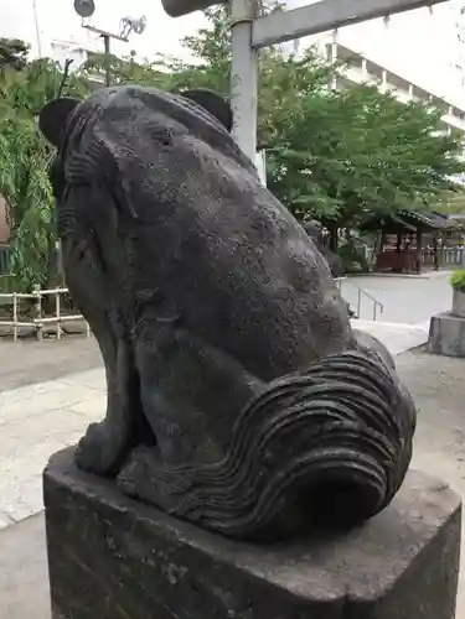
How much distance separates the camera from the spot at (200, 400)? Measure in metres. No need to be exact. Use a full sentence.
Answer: The spot at (200, 400) is at a depth of 1.7m.
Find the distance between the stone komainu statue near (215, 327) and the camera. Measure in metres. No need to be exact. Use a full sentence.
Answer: The distance between the camera and the stone komainu statue near (215, 327) comes out to 1.7m.
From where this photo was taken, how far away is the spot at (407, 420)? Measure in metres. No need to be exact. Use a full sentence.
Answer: Measured from the camera, the spot at (407, 420) is 1.7m away.
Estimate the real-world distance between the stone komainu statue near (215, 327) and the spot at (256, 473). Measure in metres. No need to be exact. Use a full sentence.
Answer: A straight line from the stone komainu statue near (215, 327) to the spot at (256, 473) would be 0.3m long.
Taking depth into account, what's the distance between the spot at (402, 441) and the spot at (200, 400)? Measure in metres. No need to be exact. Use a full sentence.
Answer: Going straight from the spot at (402, 441) to the spot at (200, 400) covers 0.4m.
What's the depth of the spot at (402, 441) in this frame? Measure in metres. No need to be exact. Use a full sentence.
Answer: In camera coordinates, the spot at (402, 441) has a depth of 1.7m.
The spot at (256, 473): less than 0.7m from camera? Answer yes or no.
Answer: No.
